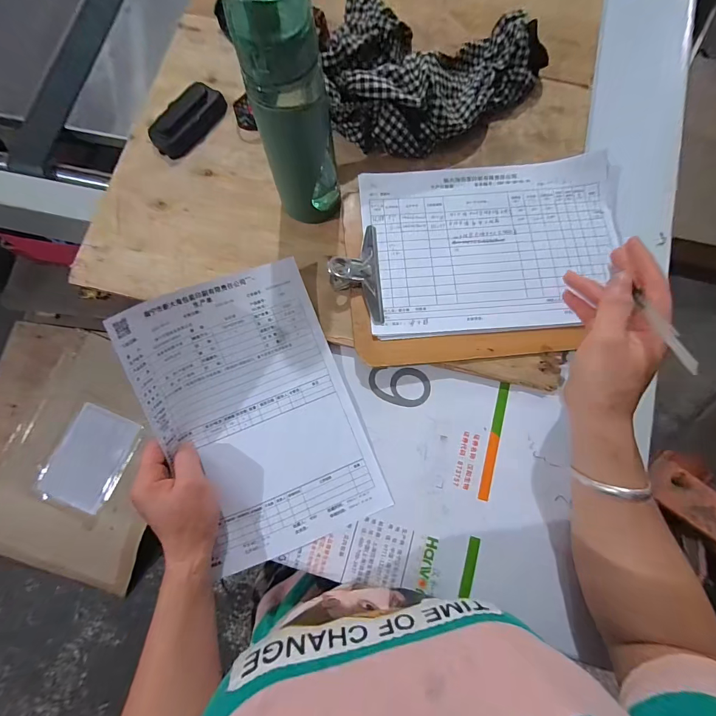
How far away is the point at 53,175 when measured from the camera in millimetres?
487

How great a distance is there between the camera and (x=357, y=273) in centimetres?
38.0

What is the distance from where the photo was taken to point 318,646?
19.9cm

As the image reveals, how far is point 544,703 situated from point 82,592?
1655 millimetres

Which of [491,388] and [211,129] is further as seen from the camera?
[211,129]

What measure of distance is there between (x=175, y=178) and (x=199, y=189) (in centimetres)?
3.6

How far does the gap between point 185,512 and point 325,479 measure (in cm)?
13.4

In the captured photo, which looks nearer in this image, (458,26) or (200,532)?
(200,532)

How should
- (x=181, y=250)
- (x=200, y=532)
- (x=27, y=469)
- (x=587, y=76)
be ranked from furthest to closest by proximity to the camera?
(x=27, y=469) > (x=587, y=76) > (x=181, y=250) > (x=200, y=532)

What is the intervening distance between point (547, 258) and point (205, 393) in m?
0.415

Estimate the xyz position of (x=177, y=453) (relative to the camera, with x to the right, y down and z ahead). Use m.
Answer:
(-0.183, 0.096, 0.345)

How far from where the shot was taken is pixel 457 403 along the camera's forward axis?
15.12 inches

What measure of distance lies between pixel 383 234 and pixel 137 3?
1.816 ft

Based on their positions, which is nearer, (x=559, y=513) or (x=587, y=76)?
(x=559, y=513)

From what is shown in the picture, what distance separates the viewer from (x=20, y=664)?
3.840 ft

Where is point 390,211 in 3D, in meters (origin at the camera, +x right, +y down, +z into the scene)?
(0.039, -0.177, 0.412)

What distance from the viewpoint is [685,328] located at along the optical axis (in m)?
1.195

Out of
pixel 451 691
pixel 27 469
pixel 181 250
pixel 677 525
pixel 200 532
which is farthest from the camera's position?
pixel 27 469

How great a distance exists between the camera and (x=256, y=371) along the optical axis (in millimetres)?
380

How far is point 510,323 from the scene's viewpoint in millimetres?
374

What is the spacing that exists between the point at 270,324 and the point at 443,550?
0.982ft

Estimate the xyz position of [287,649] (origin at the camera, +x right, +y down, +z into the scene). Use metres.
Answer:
(-0.041, 0.169, 0.198)

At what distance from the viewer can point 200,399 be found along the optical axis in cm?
36.6
